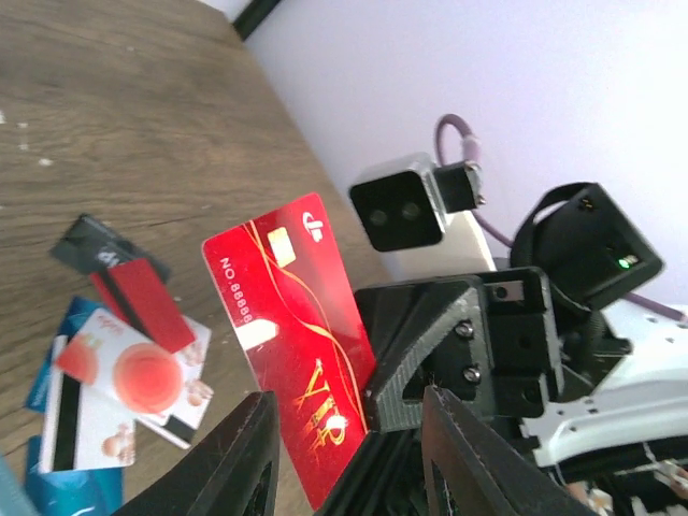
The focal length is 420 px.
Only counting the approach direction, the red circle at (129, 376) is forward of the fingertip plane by 167 mm.
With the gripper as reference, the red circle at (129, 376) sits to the left.
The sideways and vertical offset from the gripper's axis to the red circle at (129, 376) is 159 mm to the left and 131 mm down.
